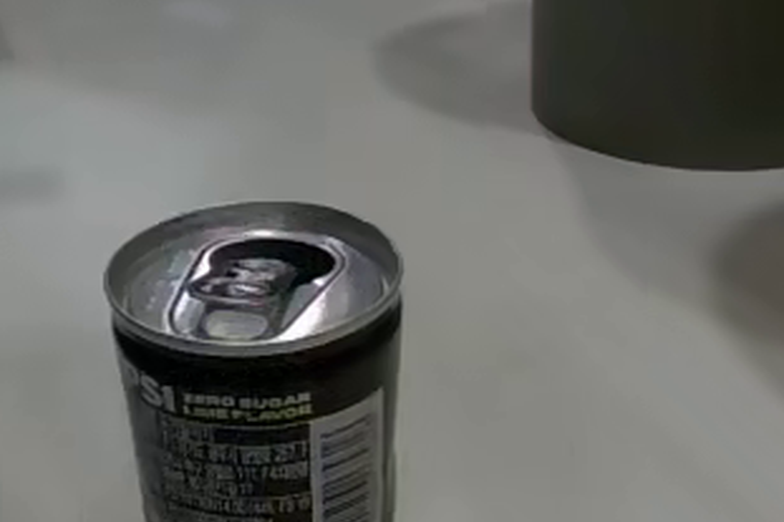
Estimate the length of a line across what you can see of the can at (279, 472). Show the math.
True span ≈ 4.5 cm
Edge pixels: (139, 472), (392, 472)
Span in pixels = 392 − 139 = 253 px
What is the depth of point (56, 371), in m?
0.32
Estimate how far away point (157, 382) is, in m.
0.16
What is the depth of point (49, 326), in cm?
34.6
